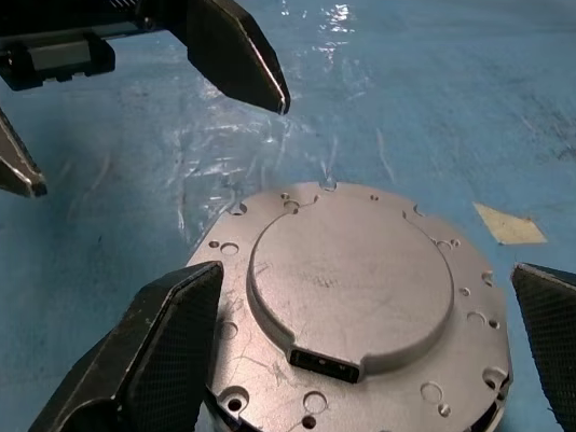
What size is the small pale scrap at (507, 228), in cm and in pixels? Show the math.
Real size ≈ 2.9 cm
Edges: (484, 221), (546, 241)
Apparent size = √((546 - 484)² + (241 - 221)²) = 65 px
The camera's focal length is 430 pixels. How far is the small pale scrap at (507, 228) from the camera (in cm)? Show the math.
Depth = focal length · real size / apparent size = 430 · 2.9 / 65 = 19.2 cm
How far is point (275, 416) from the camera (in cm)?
8.4
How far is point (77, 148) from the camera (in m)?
0.22
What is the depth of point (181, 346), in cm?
7.6
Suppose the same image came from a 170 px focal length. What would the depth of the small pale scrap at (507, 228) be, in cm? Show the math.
Depth = focal length · real size / apparent size = 170 · 2.9 / 65 = 7.6 cm
